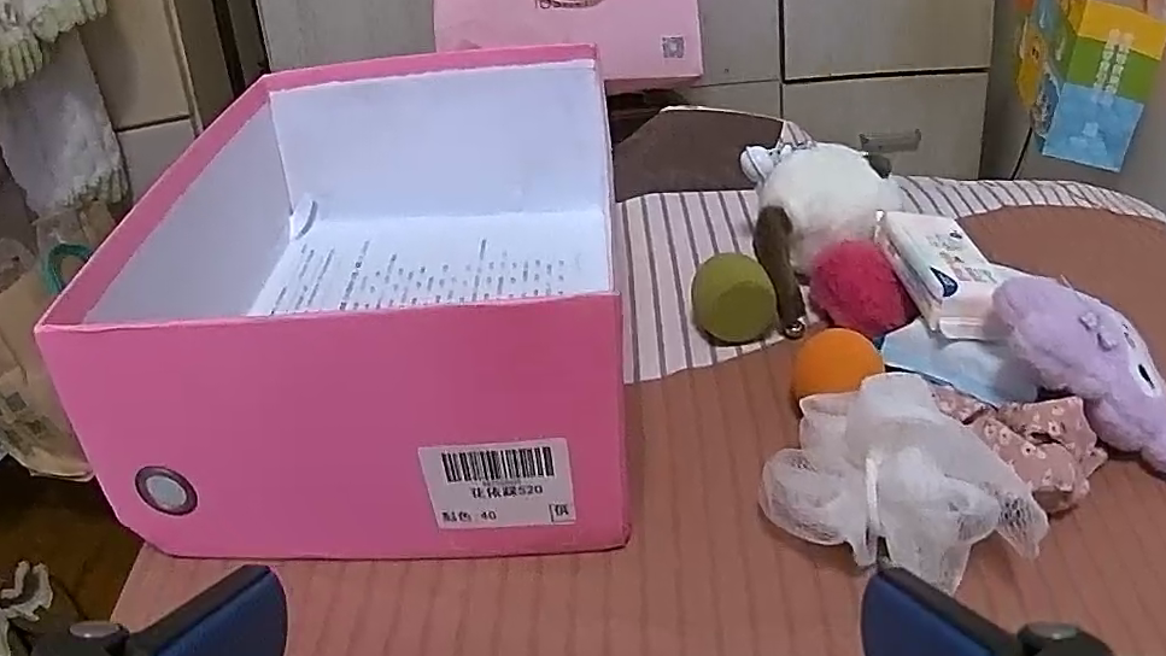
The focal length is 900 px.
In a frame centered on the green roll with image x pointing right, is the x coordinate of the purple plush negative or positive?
positive
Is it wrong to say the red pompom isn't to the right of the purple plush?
no
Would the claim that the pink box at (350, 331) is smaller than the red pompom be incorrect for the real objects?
yes
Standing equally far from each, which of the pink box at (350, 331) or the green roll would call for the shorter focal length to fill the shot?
the pink box
